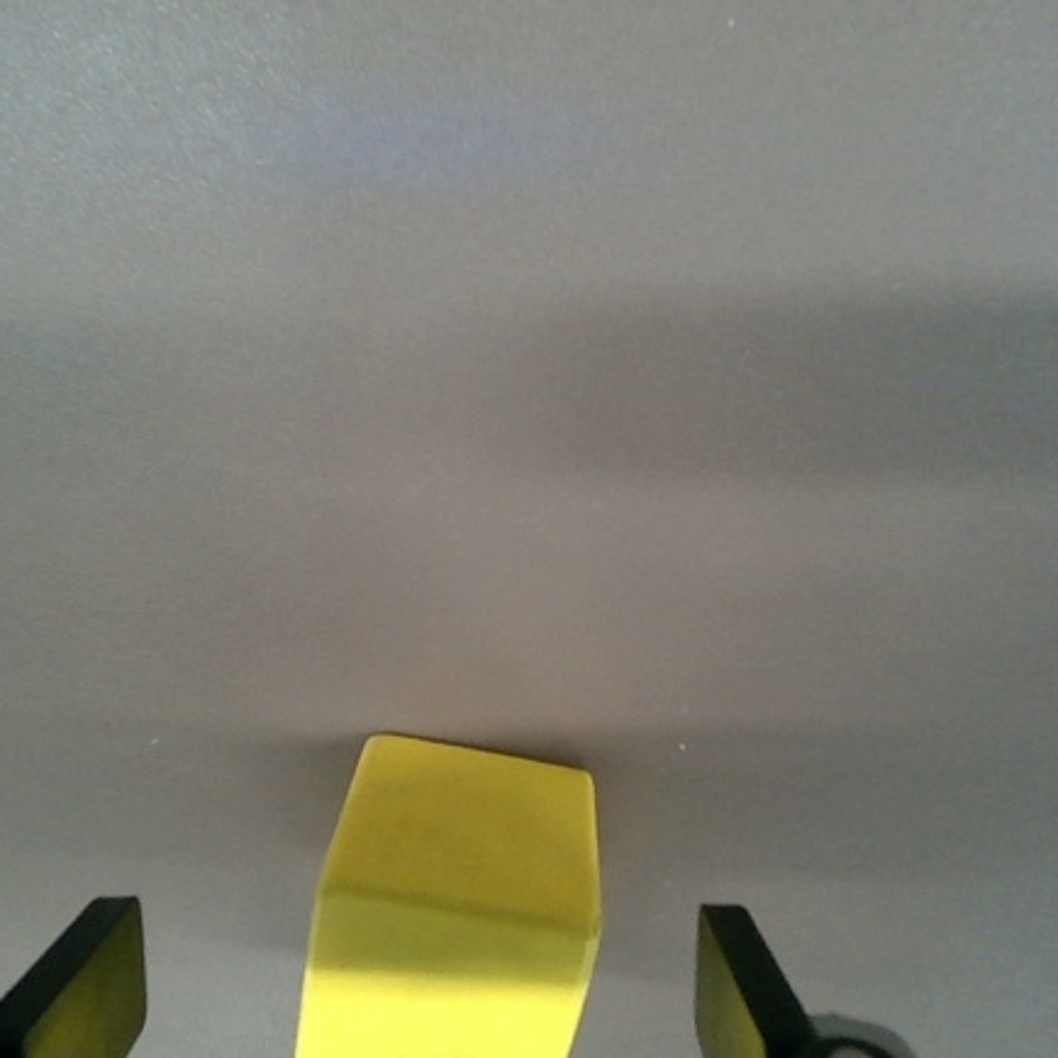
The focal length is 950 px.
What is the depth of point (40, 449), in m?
0.186
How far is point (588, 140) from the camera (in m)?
0.157
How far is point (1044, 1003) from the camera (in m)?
0.217
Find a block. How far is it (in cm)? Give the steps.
Position in the image: (457, 927)
Opposite edges: (315, 902), (596, 952)
Span in pixels = sqrt((596 - 315)^2 + (952 - 902)^2) = 285 px
Actual span: about 4.8 cm
Depth = focal length * actual span / span in pixels = 950 * 4.8 / 285 = 16.0 cm
